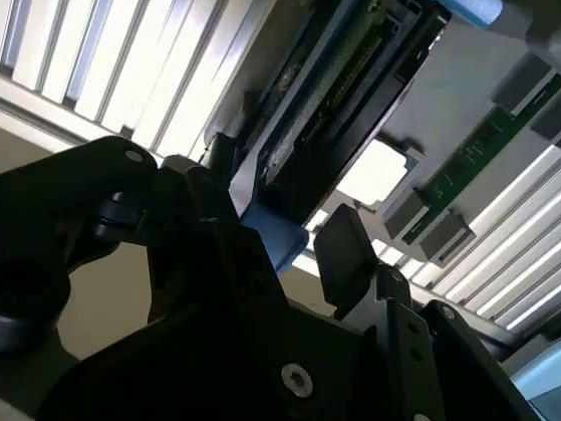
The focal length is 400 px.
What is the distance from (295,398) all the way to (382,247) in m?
0.281

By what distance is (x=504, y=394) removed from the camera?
0.089 metres

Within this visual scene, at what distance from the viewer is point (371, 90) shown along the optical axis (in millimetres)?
105

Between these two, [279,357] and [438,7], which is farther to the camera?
[438,7]

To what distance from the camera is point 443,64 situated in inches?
9.43

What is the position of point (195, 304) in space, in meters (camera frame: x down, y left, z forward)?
(0.020, 0.018, 0.083)

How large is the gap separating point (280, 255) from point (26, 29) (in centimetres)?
23.2

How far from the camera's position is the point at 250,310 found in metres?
0.076

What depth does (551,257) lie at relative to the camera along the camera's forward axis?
1.096ft

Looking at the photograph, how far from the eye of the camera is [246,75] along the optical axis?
243 mm

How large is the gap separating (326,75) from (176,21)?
159 millimetres

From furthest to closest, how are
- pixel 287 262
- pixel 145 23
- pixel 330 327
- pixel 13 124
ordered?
pixel 13 124
pixel 145 23
pixel 287 262
pixel 330 327

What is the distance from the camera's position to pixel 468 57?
238 mm

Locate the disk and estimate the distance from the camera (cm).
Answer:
[348,86], 10.5 cm

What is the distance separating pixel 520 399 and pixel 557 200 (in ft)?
0.874

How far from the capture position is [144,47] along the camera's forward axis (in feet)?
0.805

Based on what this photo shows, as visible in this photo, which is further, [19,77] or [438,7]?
[19,77]

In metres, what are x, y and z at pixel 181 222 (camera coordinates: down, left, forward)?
(0.003, 0.027, 0.106)
